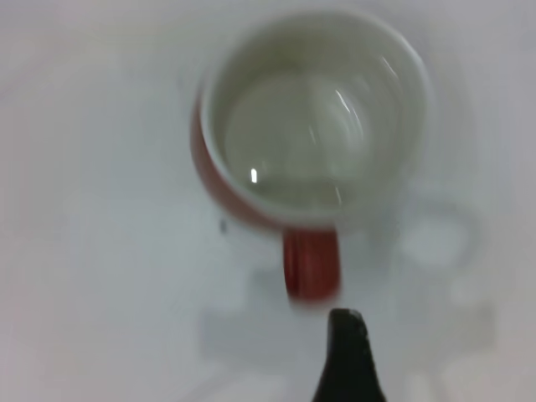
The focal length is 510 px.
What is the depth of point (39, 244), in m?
0.25
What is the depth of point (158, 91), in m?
0.25
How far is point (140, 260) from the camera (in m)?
0.26
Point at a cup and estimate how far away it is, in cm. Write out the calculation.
Pixel: (313, 112)
Edge pixels: (249, 220), (373, 17)
Apparent size = √((373 − 249)² + (220 − 17)²) = 238 px
True size ≈ 11.9 cm
Depth = focal length × true size / apparent size = 510 × 11.9 / 238 = 25.5 cm
